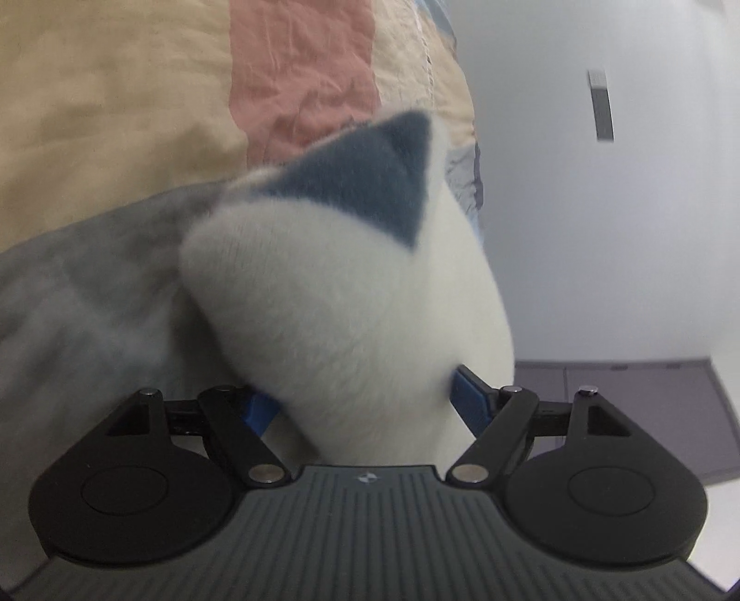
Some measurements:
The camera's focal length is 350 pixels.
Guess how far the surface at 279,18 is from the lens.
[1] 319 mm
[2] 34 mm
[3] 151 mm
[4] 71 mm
[3]
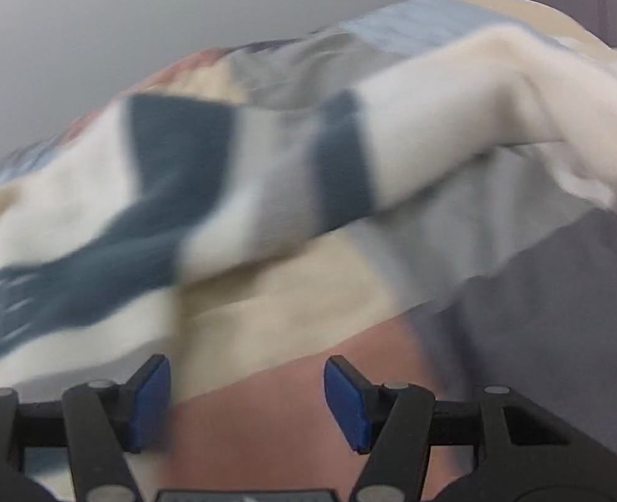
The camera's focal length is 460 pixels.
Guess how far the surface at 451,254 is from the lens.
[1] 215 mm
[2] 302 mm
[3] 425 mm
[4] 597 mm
[1]
